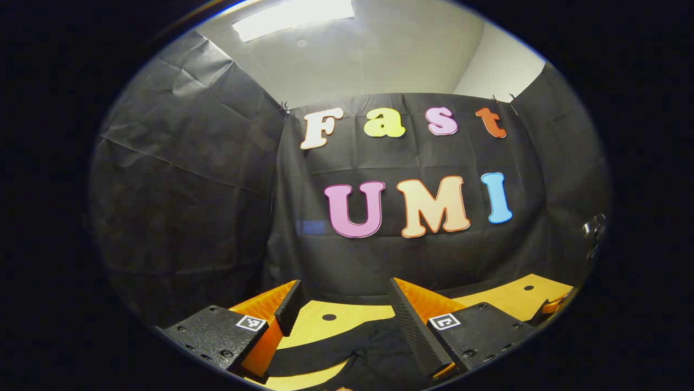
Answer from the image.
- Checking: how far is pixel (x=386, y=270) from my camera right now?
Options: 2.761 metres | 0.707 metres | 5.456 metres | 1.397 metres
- 0.707 metres
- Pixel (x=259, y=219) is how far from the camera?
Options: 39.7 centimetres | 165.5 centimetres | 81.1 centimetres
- 81.1 centimetres
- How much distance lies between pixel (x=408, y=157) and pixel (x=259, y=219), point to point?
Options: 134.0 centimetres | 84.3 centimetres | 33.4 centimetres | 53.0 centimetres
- 84.3 centimetres
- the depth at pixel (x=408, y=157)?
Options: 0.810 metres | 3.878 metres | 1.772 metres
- 0.810 metres
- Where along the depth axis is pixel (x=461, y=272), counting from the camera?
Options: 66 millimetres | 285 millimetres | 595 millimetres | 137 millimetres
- 595 millimetres
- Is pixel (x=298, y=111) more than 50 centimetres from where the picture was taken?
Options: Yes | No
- Yes
